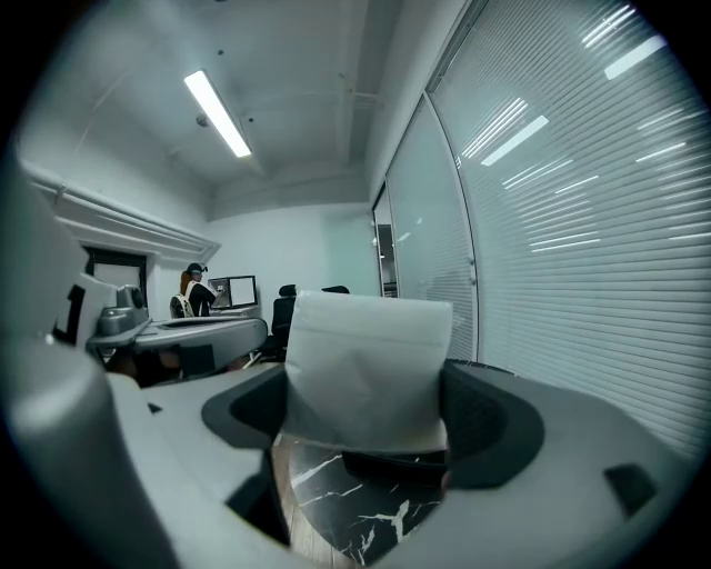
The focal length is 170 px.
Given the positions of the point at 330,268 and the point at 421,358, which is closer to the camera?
the point at 421,358

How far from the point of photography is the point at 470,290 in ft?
2.538

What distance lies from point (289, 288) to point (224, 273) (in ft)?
4.448

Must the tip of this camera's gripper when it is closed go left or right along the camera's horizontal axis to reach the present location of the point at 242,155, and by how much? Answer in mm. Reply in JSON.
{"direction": "left", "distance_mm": 1533}

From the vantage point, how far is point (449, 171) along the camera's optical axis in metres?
0.788

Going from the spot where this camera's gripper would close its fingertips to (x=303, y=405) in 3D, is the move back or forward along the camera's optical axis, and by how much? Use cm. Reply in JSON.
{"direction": "back", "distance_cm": 3.7}

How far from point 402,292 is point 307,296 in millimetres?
1727

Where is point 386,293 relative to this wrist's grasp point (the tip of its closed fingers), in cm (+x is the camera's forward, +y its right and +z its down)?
(291.5, 45.6, 16.1)

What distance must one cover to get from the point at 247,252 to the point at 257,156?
1.675 metres

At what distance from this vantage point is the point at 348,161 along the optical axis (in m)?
2.836

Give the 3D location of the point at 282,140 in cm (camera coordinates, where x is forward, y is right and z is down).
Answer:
(213.2, -131.6, -236.8)

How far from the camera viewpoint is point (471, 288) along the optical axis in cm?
74.3

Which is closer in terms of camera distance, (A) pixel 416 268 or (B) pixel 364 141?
(A) pixel 416 268

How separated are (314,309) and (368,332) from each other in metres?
0.030

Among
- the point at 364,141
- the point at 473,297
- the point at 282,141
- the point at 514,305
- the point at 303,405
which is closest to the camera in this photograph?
the point at 303,405

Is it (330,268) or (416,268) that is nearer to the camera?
(416,268)

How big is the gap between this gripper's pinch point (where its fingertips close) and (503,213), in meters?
0.788

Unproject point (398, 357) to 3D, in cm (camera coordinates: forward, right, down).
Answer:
(7.1, 1.7, 3.4)

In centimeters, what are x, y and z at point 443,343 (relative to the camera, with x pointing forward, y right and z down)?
(7.3, 4.0, 3.0)

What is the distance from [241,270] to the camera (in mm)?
2585

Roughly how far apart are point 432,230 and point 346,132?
7.876ft

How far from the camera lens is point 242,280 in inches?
91.53

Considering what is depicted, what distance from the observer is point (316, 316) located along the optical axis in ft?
0.275

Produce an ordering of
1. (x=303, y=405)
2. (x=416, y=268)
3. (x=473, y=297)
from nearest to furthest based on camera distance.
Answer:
1. (x=303, y=405)
2. (x=473, y=297)
3. (x=416, y=268)

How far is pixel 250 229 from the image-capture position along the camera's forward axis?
8.563ft

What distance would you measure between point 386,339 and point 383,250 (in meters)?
2.907

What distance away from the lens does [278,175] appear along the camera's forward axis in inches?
105.56
